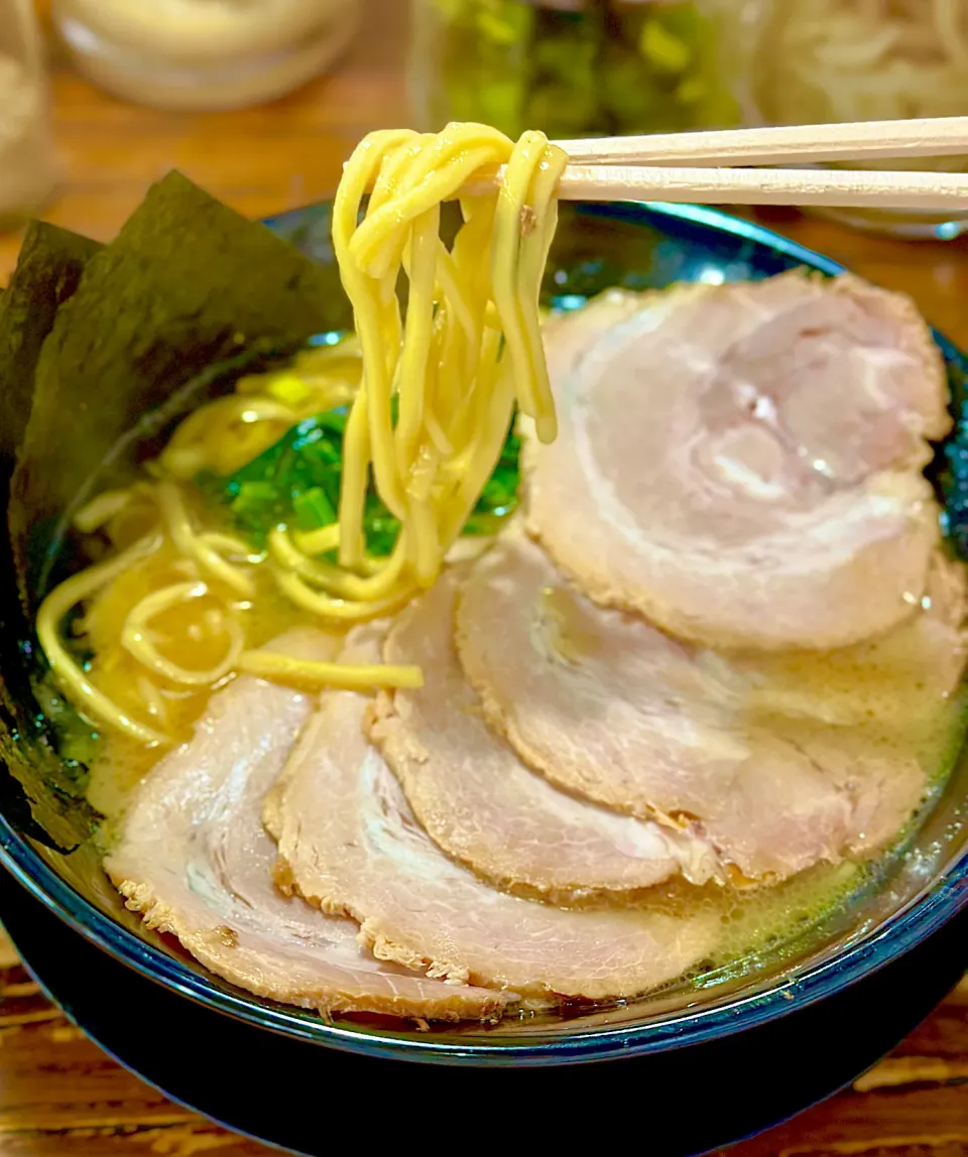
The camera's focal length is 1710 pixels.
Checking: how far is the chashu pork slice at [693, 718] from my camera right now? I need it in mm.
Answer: 318 millimeters
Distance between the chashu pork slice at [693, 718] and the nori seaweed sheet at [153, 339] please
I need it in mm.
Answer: 138 millimeters
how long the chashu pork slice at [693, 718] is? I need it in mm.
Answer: 90 millimeters
